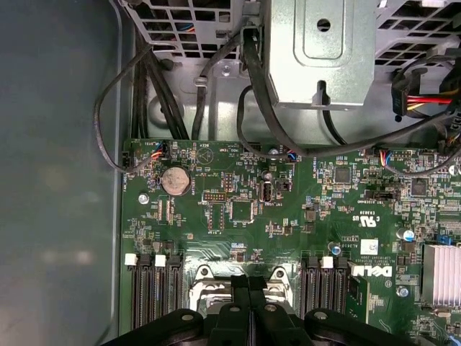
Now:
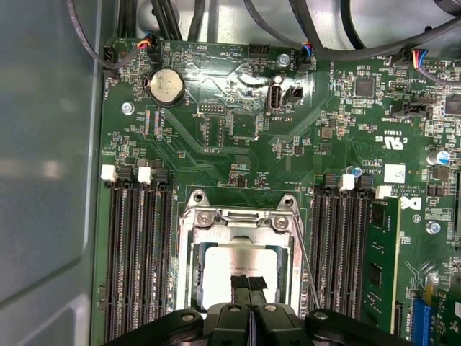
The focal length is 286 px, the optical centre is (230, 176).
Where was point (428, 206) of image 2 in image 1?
[398, 273]
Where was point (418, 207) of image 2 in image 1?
[390, 275]
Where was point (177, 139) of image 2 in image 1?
[185, 223]
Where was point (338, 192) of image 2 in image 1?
[320, 268]
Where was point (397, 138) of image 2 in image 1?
[371, 217]
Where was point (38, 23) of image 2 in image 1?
[77, 166]
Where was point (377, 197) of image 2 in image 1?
[352, 273]
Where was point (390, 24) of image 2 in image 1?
[365, 114]
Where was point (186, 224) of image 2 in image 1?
[195, 295]
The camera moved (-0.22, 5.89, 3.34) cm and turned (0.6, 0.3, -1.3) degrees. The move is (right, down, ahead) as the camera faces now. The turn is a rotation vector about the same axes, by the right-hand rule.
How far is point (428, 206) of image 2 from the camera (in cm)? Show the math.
Match in image 1: (398, 273)
Lens distortion: small
Corrected for the turn = (398, 273) rotated by (-0.6, -0.3, 1.3) degrees = (394, 280)
Parallax in y = 280 - 206 = 74 px
Pixels from centre = 280 - 176 = 104 px
Depth = (focal length × move down - pixels from centre × move ahead) / parallax = (286 × 5.89 - 104 × 3.34) / 74 = (1684.54 - 347.36) / 74 = 1337.18 / 74 = 18.1 cm
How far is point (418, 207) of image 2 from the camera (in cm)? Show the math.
Match in image 1: (390, 275)
Lens distortion: small
Corrected for the turn = (390, 275) rotated by (-0.6, -0.3, 1.3) degrees = (386, 282)
Parallax in y = 282 - 207 = 75 px
Pixels from centre = 282 - 176 = 106 px
Depth = (focal length × move down - pixels from centre × move ahead) / parallax = (286 × 5.89 - 106 × 3.34) / 75 = (1684.54 - 354.04) / 75 = 1330.5 / 75 = 17.7 cm
